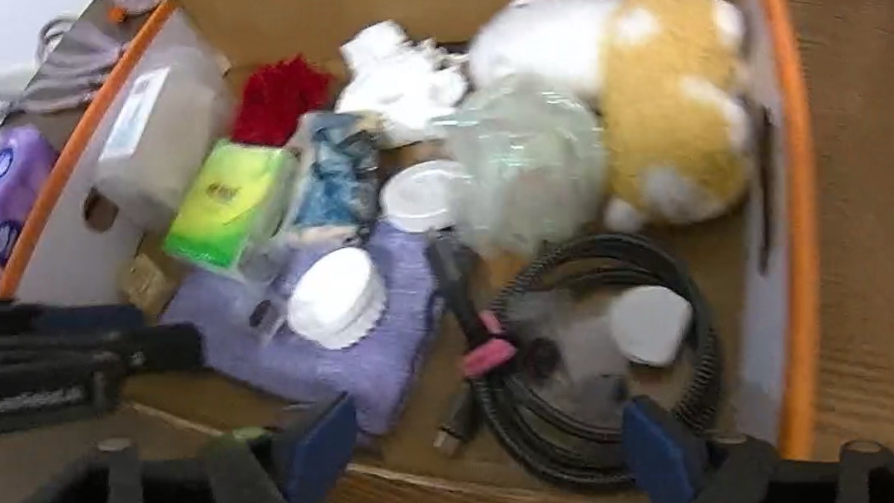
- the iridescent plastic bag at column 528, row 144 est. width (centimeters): 5.4
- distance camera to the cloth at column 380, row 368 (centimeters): 23.2
